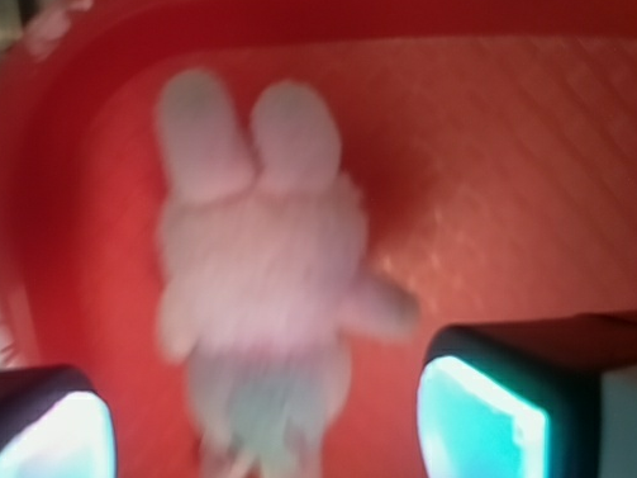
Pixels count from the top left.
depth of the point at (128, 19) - 7.3 cm
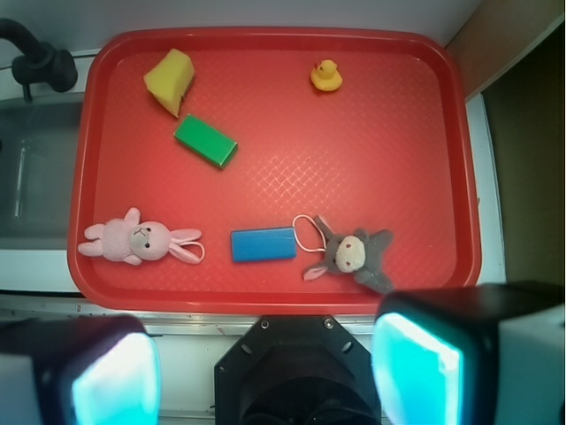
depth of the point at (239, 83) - 31.0 cm
